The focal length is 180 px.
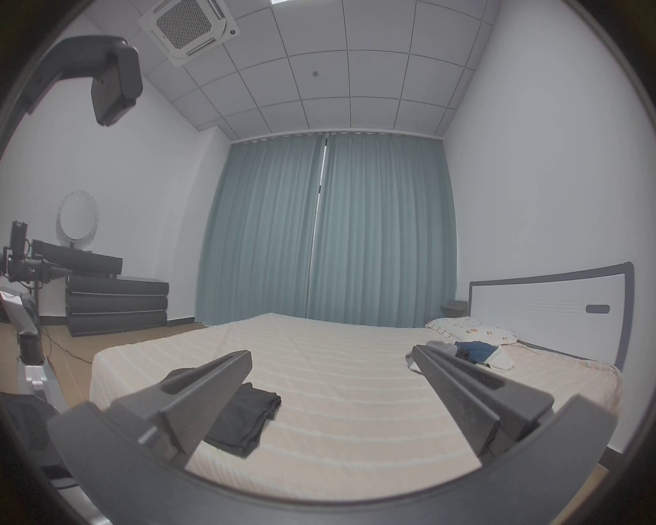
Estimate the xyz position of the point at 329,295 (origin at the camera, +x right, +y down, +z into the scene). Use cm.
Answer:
(2.2, 34.6, 189.7)

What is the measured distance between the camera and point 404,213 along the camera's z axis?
190.4cm

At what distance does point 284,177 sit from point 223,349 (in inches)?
84.79

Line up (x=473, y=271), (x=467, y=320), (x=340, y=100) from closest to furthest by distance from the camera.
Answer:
(x=467, y=320) → (x=473, y=271) → (x=340, y=100)

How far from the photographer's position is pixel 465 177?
1545mm

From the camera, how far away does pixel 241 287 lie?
2.06m

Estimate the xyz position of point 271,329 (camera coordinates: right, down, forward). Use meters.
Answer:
(-0.371, 0.438, 1.106)

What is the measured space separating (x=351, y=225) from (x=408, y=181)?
0.93 metres

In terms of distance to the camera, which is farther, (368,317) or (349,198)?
(349,198)

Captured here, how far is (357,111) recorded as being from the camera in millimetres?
1832

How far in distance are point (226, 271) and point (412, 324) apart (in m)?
2.34

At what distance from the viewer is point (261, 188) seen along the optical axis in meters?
2.21

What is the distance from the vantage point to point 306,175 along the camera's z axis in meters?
2.14

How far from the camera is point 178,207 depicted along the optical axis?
1.86 metres

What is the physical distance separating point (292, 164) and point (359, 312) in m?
2.07

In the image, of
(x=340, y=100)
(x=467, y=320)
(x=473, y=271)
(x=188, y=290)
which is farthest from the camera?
(x=188, y=290)

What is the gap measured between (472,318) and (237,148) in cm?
387.7

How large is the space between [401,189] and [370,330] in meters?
1.63

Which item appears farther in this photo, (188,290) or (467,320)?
(188,290)

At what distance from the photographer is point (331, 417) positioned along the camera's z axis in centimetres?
36.1

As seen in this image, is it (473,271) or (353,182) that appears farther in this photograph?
(353,182)

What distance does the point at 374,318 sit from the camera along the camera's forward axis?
1799 millimetres

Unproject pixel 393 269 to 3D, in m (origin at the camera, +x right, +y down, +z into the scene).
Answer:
(0.701, 0.062, 1.843)
